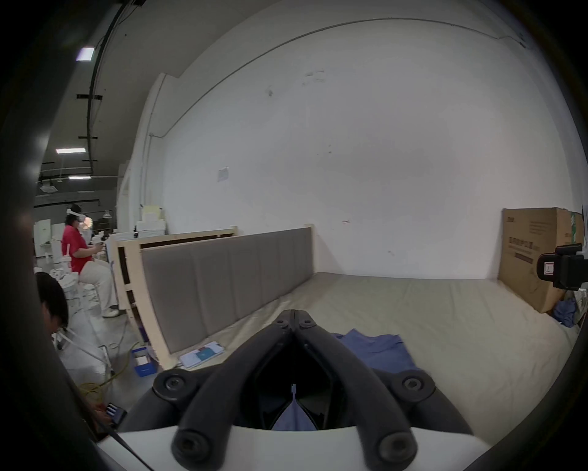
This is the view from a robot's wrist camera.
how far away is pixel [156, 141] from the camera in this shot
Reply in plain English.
Maybe 295 centimeters.
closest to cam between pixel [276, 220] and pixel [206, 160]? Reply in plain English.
Pixel [276, 220] sits closer.
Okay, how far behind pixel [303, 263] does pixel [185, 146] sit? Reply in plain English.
116 centimeters more distance.
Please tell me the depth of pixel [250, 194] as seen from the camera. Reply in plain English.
Roughly 169 centimeters from the viewpoint.
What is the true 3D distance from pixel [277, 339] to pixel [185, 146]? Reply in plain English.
It's about 334 centimeters.
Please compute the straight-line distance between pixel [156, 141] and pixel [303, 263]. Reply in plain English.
Approximately 460 centimeters.
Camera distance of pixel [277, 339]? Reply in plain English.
Depth: 7 centimeters.
